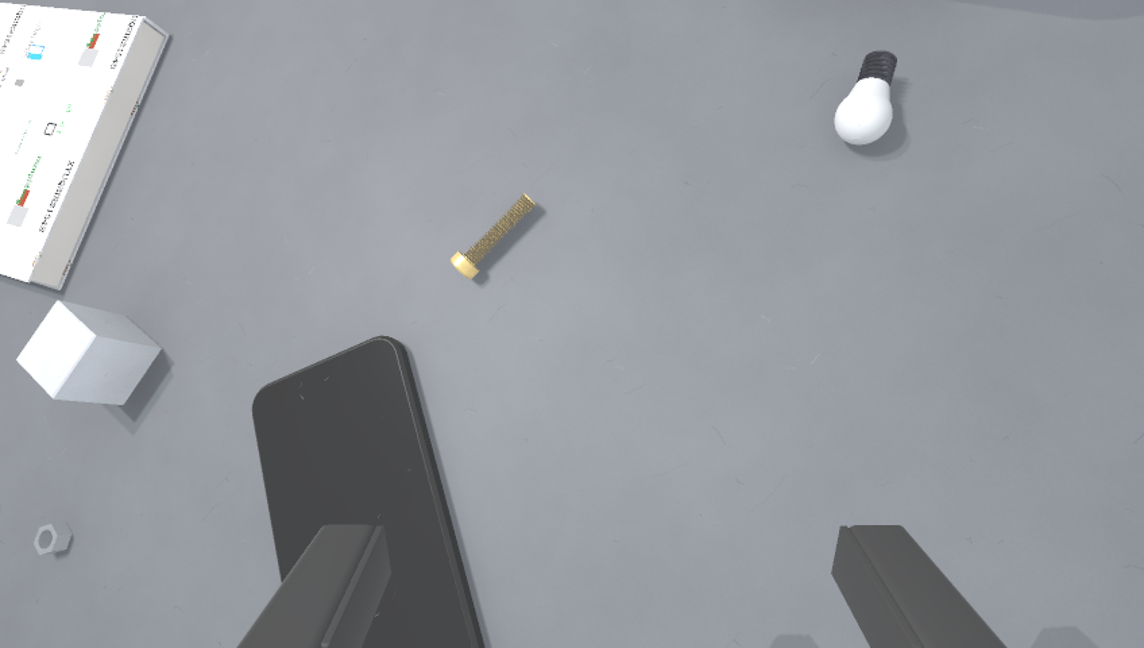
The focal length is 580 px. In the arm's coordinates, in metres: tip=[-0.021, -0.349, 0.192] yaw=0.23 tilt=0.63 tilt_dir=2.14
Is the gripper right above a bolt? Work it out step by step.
Bolt: at (490, 238)
Going straight down, the gripper lands at: (677, 497)
Offset right in the picture ≈ -0.074 m
Offset up in the picture ≈ 0.106 m
Picture right, in the arm's axes = (cos(yaw), sin(yaw)) = (cos(0.23), sin(0.23)) = (0.974, 0.228)
Picture up, in the arm's axes = (-sin(yaw), cos(yaw)) = (-0.228, 0.974)
Move = offset right × picture right + offset up × picture up = -0.074 × (0.974, 0.228) + 0.106 × (-0.228, 0.974) = (-0.096, 0.086) m
Target = tip + move = (-0.021, -0.349) + (-0.096, 0.086) = (-0.117, -0.263) m
Distance to move = √((-0.096)² + 0.086²) = 0.129 m
Lined up (within 0.02 m)? 0.129 ≥ 0.02, so no
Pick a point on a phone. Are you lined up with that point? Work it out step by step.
Phone: at (367, 471)
Going straight down, the gripper lands at: (677, 497)
Offset right in the picture ≈ -0.125 m
Offset up in the picture ≈ 0.009 m
Picture right, in the arm's axes = (cos(yaw), sin(yaw)) = (cos(0.23), sin(0.23)) = (0.974, 0.228)
Picture up, in the arm's axes = (-sin(yaw), cos(yaw)) = (-0.228, 0.974)
Move = offset right × picture right + offset up × picture up = -0.125 × (0.974, 0.228) + 0.009 × (-0.228, 0.974) = (-0.124, -0.020) m
Target = tip + move = (-0.021, -0.349) + (-0.124, -0.020) = (-0.145, -0.369) m
Distance to move = √((-0.124)² + (-0.020)²) = 0.126 m
Lined up (within 0.02 m)? 0.126 ≥ 0.02, so no
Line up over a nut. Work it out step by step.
Nut: at (53, 537)
Going straight down, the gripper lands at: (677, 497)
Offset right in the picture ≈ -0.293 m
Offset up in the picture ≈ -0.022 m
Picture right, in the arm's axes = (cos(yaw), sin(yaw)) = (cos(0.23), sin(0.23)) = (0.974, 0.228)
Picture up, in the arm's axes = (-sin(yaw), cos(yaw)) = (-0.228, 0.974)
Move = offset right × picture right + offset up × picture up = -0.293 × (0.974, 0.228) + (-0.022) × (-0.228, 0.974) = (-0.280, -0.088) m
Target = tip + move = (-0.021, -0.349) + (-0.280, -0.088) = (-0.301, -0.437) m
Distance to move = √((-0.280)² + (-0.088)²) = 0.294 m
Lined up to begin with (within 0.02 m)? 0.294 ≥ 0.02, so no
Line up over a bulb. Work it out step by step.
Bulb: at (868, 101)
Going straight down, the gripper lands at: (677, 497)
Offset right in the picture ≈ 0.075 m
Offset up in the picture ≈ 0.140 m
Picture right, in the arm's axes = (cos(yaw), sin(yaw)) = (cos(0.23), sin(0.23)) = (0.974, 0.228)
Picture up, in the arm's axes = (-sin(yaw), cos(yaw)) = (-0.228, 0.974)
Move = offset right × picture right + offset up × picture up = 0.075 × (0.974, 0.228) + 0.140 × (-0.228, 0.974) = (0.041, 0.153) m
Target = tip + move = (-0.021, -0.349) + (0.041, 0.153) = (0.020, -0.196) m
Distance to move = √(0.041² + 0.153²) = 0.158 m
Lined up to begin with (within 0.02 m)? 0.158 ≥ 0.02, so no
